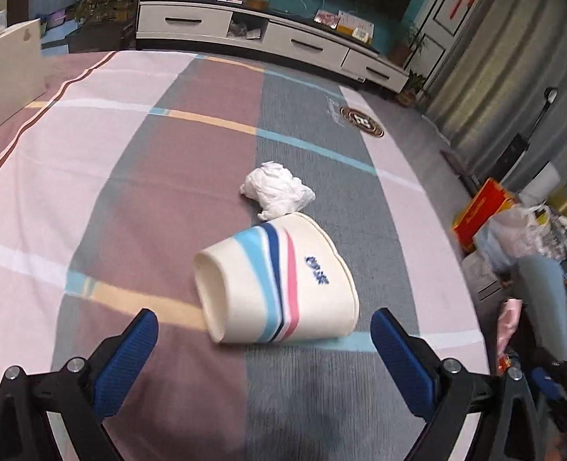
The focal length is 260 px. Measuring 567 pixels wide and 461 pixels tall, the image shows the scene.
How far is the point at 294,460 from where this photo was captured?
4.35 inches

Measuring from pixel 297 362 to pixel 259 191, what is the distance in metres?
0.118

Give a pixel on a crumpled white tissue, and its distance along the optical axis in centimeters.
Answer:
(277,192), 17.8 centimeters

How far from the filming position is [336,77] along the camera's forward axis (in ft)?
5.673

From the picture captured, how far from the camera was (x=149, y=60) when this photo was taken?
313 mm

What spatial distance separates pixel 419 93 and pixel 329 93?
2.379 meters

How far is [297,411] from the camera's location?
0.429ft

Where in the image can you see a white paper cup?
(278, 283)

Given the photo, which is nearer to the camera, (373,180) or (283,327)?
(283,327)

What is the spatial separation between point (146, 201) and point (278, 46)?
69.42 inches

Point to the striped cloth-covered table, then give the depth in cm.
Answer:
(146, 177), 18.9 cm

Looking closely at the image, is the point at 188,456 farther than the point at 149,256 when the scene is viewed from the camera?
No

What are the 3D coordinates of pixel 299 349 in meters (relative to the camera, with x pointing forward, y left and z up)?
(0.155, -0.011, -0.076)

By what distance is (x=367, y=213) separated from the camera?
0.834ft

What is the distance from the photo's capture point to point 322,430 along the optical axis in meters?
0.127

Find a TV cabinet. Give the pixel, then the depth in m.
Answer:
(265,37), 1.375 m

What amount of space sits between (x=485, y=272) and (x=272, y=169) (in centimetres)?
111.8

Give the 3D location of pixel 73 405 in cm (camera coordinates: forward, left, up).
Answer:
(3.9, 5.4, -4.6)

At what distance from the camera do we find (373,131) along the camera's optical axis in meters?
0.385

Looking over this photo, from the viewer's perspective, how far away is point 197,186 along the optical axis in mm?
200

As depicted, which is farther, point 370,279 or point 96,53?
point 96,53
